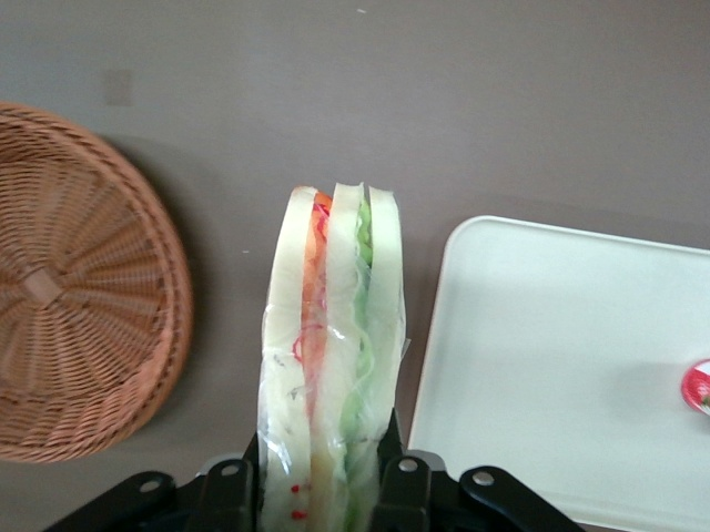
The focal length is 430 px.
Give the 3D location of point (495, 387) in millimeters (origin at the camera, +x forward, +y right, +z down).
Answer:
(385, 123, 103)

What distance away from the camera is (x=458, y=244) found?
1.201 ft

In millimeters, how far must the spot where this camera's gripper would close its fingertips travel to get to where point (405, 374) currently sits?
238

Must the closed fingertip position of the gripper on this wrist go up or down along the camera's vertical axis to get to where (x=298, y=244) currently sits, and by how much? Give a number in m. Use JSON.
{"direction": "up", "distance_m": 0.064}

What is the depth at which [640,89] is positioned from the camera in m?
0.344

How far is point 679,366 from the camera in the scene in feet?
1.229

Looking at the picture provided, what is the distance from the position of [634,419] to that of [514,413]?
4.20 inches

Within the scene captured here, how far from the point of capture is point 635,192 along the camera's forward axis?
357mm

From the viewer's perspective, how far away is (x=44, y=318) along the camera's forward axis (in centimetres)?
38.6

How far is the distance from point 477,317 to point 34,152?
1.313 feet

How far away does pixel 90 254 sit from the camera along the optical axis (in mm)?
374

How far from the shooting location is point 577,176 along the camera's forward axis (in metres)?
0.357

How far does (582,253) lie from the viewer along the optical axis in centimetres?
36.3

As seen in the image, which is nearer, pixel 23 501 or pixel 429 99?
pixel 429 99

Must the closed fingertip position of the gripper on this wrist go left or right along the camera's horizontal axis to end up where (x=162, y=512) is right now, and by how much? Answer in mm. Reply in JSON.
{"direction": "left", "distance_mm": 35}

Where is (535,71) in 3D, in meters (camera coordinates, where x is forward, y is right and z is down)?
(0.346, 0.143, -0.163)

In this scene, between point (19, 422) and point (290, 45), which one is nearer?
point (290, 45)

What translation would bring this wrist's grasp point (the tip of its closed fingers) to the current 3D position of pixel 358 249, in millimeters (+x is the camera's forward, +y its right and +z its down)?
(13, 12, -62)

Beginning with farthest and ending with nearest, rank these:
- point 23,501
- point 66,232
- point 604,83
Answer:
point 23,501
point 66,232
point 604,83

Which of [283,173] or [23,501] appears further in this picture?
[23,501]

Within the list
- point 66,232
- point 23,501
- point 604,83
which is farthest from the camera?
point 23,501

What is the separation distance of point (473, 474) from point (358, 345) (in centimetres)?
5.7

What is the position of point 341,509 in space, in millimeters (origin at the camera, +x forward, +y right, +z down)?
(121, -5, 67)

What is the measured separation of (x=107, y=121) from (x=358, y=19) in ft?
0.757

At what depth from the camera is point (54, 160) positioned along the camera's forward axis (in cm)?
36.5

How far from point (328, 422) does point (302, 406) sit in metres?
0.010

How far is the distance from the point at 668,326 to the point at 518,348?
12.9cm
